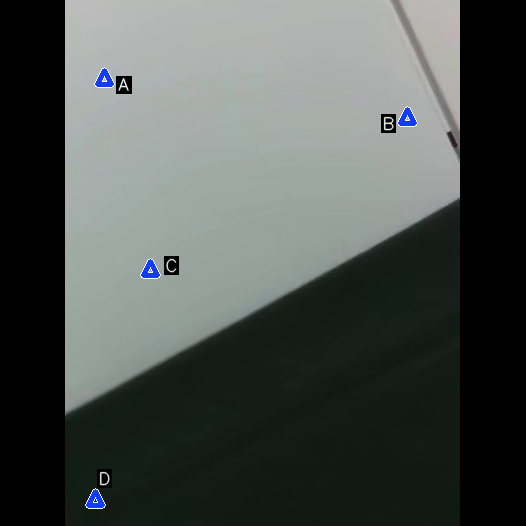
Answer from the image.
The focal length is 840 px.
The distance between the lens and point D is 13in.
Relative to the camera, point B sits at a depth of 18in.
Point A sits 18in from the camera.
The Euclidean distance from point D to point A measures 9in.
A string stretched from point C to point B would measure 6in.
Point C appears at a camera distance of 18in.
